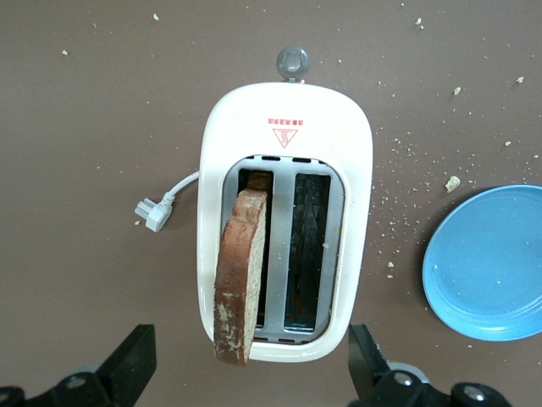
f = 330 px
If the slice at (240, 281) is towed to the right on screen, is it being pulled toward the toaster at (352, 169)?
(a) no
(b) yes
b
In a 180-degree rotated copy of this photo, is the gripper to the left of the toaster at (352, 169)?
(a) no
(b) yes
a
